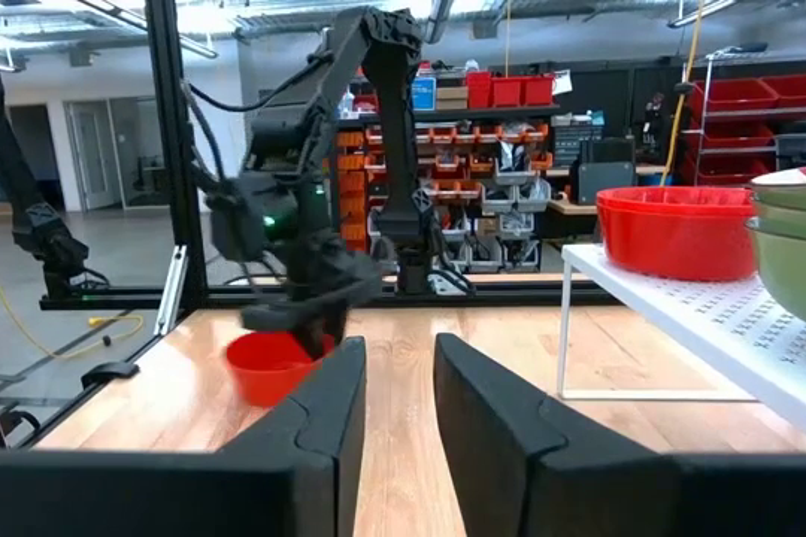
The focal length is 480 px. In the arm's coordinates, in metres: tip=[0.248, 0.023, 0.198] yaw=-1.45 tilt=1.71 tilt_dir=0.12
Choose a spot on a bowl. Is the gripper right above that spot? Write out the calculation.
Bowl: at (788, 255)
Where the gripper would land: below the picture
Offset right in the picture ≈ 0.177 m
Offset up in the picture ≈ 0.099 m
Picture right, in the arm's axes = (cos(yaw), sin(yaw)) = (cos(-1.45), sin(-1.45)) = (0.121, -0.993)
Picture up, in the arm's axes = (-sin(yaw), cos(yaw)) = (0.993, 0.121)
Move = offset right * picture right + offset up * picture up = 0.177 * (0.121, -0.993) + 0.099 * (0.993, 0.121) = (0.120, -0.164) m
Target = tip + move = (0.248, 0.023) + (0.120, -0.164) = (0.368, -0.141) m
Length of the move = sqrt(0.120^2 + (-0.164)^2) = 0.203 m
Lined up (within 0.02 m)? 0.203 >= 0.02, so no
